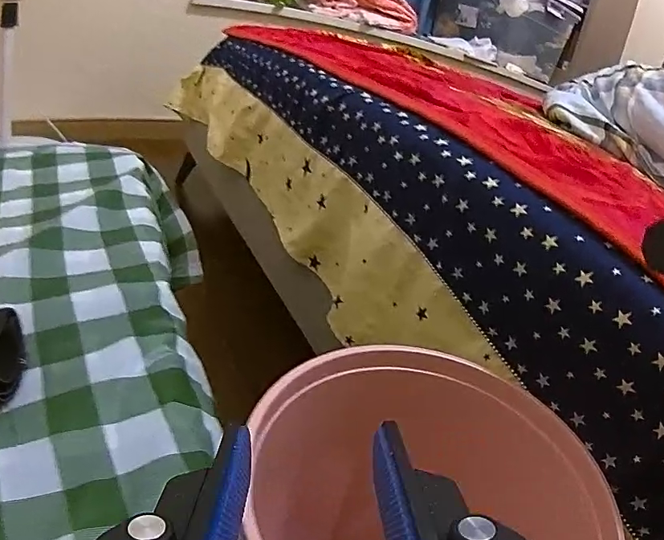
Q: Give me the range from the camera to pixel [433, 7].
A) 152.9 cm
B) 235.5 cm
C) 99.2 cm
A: B
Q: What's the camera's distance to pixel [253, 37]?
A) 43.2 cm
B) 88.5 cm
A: B
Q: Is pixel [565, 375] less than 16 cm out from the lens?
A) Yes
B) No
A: B
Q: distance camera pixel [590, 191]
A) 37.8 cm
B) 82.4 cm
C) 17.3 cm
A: A
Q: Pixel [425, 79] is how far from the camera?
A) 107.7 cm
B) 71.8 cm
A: B
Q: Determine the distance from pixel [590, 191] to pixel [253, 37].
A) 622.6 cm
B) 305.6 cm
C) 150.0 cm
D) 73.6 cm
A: D
